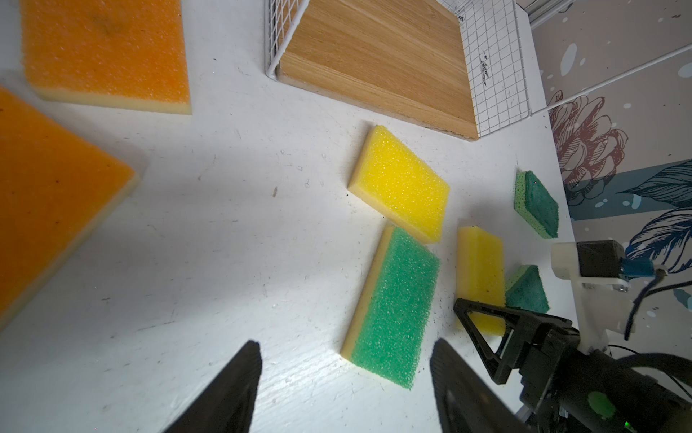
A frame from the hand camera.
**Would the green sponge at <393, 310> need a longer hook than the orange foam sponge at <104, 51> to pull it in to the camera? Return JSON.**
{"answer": "yes"}

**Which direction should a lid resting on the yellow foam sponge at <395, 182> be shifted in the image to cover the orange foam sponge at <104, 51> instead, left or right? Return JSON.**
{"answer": "left"}

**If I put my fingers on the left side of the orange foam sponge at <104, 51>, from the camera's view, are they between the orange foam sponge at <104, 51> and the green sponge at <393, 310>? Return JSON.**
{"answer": "no"}

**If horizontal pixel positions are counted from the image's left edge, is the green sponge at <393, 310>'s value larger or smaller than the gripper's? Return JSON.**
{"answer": "larger"}

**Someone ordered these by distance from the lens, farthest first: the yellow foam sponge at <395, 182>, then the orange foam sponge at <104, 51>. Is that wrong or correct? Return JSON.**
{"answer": "correct"}

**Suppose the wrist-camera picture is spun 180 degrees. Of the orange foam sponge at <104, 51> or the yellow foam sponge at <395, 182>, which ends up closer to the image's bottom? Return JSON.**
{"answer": "the orange foam sponge"}

